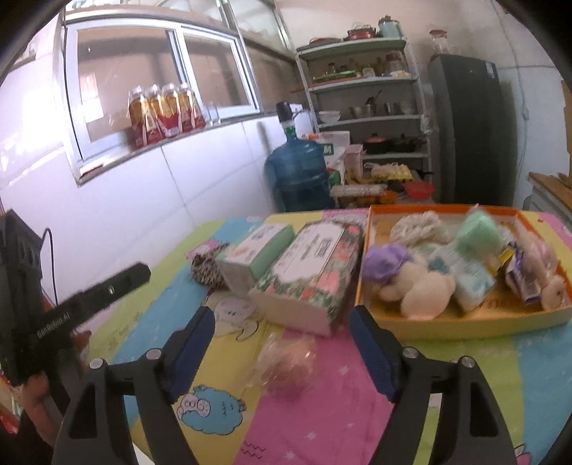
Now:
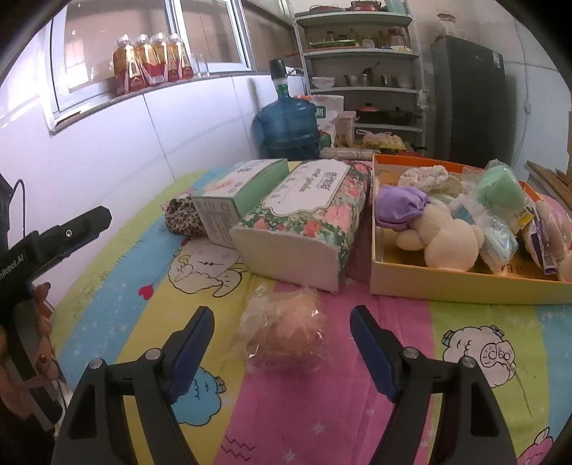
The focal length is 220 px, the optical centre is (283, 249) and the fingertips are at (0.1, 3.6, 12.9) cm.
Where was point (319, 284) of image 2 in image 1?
[316, 332]
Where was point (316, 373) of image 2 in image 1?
[310, 397]
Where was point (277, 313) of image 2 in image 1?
[282, 355]
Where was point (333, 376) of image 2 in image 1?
[322, 399]
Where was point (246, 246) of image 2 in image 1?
[260, 304]
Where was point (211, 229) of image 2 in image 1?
[232, 284]
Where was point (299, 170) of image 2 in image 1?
[302, 236]
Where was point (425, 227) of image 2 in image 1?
[402, 282]
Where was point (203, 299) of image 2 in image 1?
[228, 342]
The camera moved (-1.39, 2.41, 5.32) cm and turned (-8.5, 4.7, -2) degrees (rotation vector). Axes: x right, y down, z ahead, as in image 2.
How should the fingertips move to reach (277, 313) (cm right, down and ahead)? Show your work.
Same point in image 1: (282, 355)
Lens distortion: small
With the camera's turn undone = (282, 355) rotated by (8.5, -4.7, 2) degrees = (261, 317)
Disparity in x = 261 − 277 = -16 px
Pixels from centre = 261 − 283 = -22 px
Depth = (focal length × move right − pixels from centre × move ahead) ÷ disparity = (220 × (-1.39) − (-22) × 5.32) ÷ (-16) = (-305.8 − (-117.04)) ÷ (-16) = -188.76 ÷ (-16) = 11.8 cm
Right of the camera = (x − centre x) × depth ÷ focal length = (277 − 283) × 11.8 ÷ 220 = -0.3 cm
Down from the camera = (y − centre y) × depth ÷ focal length = (313 − 249) × 11.8 ÷ 220 = 3.4 cm
Offset = (right, down, depth) − fingertips = (-0.3, 3.4, 11.8) − (0.1, 3.6, 12.9) = (-0.4, -0.2, -1.1) cm
Would the fingertips close on that exact spot? yes
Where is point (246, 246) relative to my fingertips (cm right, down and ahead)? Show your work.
Same point in image 1: (260, 304)
Lens distortion: small
With the camera's turn undone = (260, 304) rotated by (8.5, -4.7, 2) degrees = (241, 270)
Disparity in y = 270 − 246 = 24 px
Pixels from centre = 270 − 249 = 21 px
Depth = (focal length × move down − pixels from centre × move ahead) ÷ disparity = (220 × 2.41 − 21 × 5.32) ÷ 24 = (530.2 − 111.72) ÷ 24 = 418.48 ÷ 24 = 17.4 cm
Right of the camera = (x − centre x) × depth ÷ focal length = (246 − 283) × 17.4 ÷ 220 = -2.9 cm
Down from the camera = (y − centre y) × depth ÷ focal length = (246 − 249) × 17.4 ÷ 220 = -0.2 cm
Offset = (right, down, depth) − fingertips = (-2.9, -0.2, 17.4) − (0.1, 3.6, 12.9) = (-3.0, -3.8, 4.5) cm
Would the fingertips close on that exact spot? no
